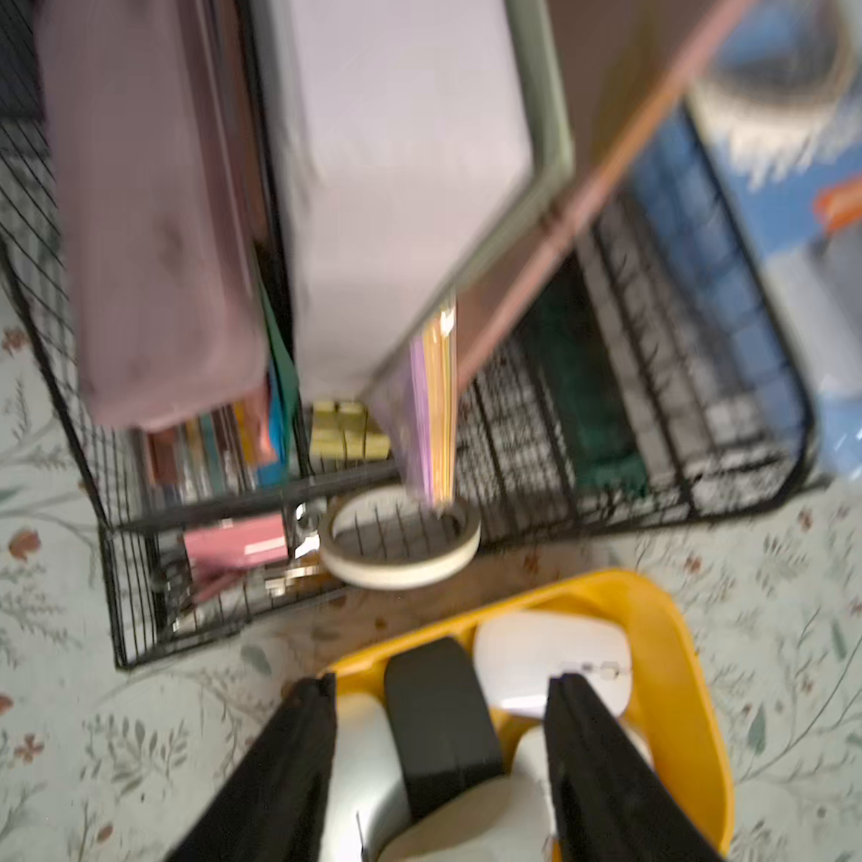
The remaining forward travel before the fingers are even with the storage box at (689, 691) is 132 mm.
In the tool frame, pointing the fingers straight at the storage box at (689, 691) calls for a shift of 153 mm to the right and 180 mm down.
